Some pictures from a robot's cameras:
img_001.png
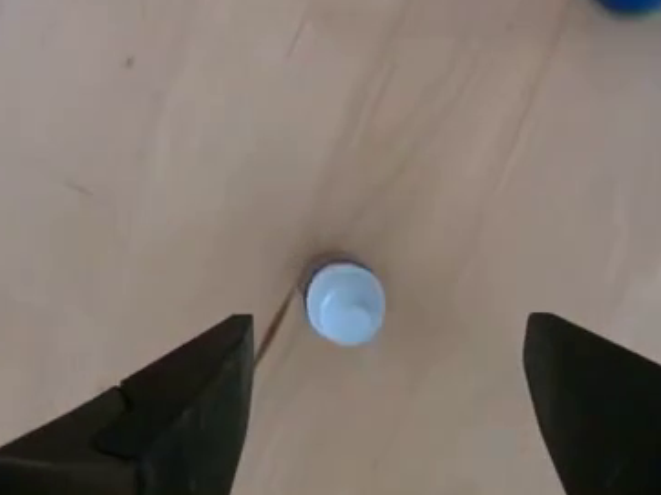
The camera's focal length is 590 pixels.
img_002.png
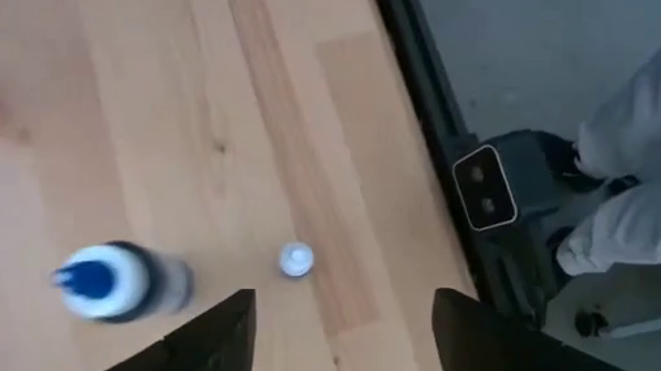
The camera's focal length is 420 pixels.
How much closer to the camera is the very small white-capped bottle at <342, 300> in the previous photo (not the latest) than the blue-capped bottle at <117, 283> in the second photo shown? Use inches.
0.8 in.
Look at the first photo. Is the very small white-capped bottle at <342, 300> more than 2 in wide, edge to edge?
No.
